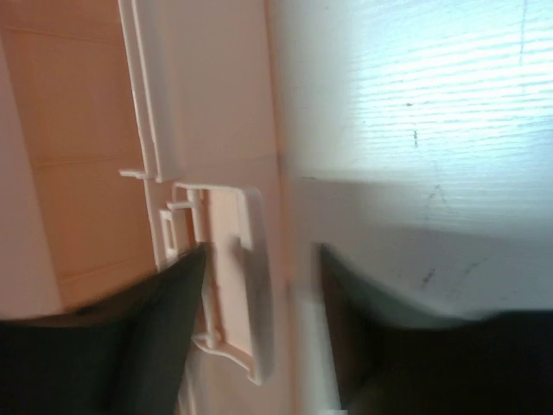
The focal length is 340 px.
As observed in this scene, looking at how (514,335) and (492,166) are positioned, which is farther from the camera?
(492,166)

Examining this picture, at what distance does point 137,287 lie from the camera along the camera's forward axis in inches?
3.61

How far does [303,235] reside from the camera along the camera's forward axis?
247 mm

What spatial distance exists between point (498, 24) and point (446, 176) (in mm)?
71

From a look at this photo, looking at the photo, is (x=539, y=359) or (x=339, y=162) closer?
(x=539, y=359)

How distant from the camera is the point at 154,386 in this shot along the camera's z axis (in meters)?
0.077

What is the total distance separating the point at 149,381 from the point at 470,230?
0.542 ft

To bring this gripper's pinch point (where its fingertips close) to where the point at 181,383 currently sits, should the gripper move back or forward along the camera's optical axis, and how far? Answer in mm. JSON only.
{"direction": "back", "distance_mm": 49}

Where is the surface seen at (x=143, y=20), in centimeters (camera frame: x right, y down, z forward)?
(-5.8, -8.3, 14.5)

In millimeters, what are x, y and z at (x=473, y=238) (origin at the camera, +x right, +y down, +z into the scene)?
(102, 13, 174)

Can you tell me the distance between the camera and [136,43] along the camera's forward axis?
0.149 meters

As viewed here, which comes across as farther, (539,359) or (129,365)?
(129,365)

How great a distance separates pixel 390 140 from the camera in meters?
0.191

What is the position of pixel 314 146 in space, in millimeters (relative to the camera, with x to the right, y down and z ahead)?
(25, -44, 224)

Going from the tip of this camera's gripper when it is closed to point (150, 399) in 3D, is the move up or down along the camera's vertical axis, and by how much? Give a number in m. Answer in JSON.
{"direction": "down", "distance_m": 0.027}

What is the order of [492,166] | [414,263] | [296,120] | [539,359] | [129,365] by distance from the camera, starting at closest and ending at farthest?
[539,359], [129,365], [492,166], [414,263], [296,120]

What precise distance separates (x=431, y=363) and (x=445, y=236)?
0.518 ft

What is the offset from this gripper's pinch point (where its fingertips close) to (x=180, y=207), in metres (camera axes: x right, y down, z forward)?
(-0.038, -0.019, 0.007)

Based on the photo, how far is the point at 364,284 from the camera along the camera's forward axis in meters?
0.102

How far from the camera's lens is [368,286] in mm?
100

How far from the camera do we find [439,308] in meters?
0.193

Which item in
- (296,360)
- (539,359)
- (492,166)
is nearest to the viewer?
(539,359)

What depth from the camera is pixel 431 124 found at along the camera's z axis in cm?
17.5

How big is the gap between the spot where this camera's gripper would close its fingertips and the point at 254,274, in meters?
0.012

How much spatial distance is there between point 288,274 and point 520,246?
152 mm
